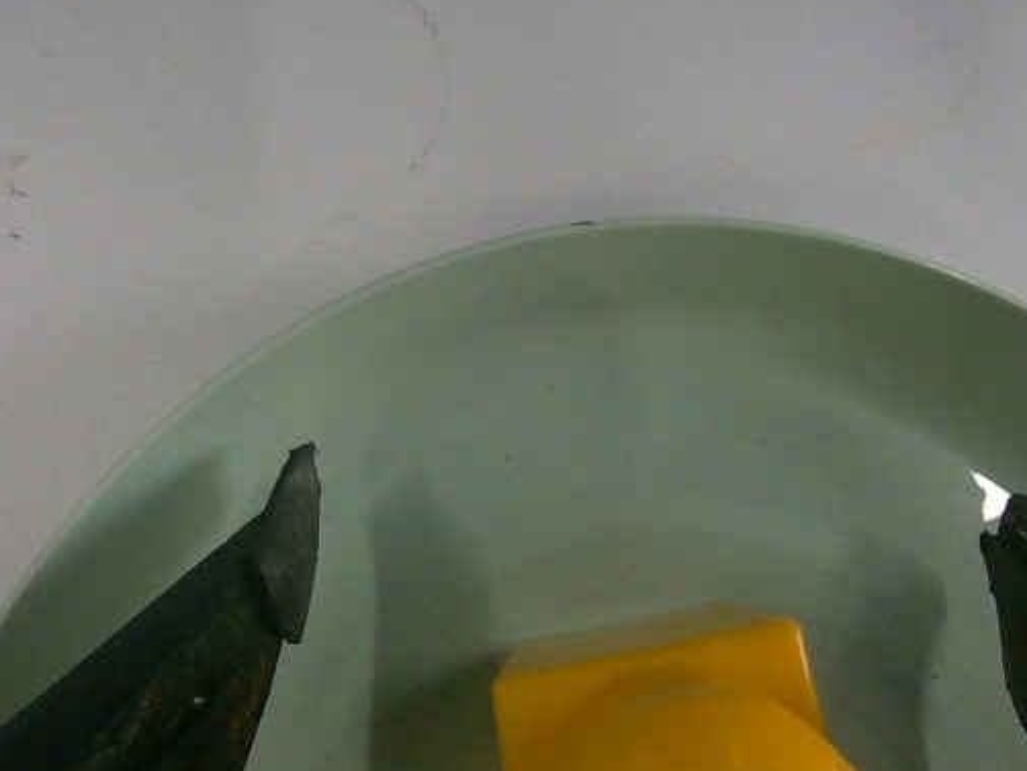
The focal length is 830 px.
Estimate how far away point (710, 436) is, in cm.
11.9
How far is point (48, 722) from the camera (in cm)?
6.4
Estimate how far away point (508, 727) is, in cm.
9.2
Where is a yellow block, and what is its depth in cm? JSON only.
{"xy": [667, 727], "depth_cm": 7.7}
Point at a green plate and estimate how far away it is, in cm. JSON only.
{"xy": [616, 358], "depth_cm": 11.9}
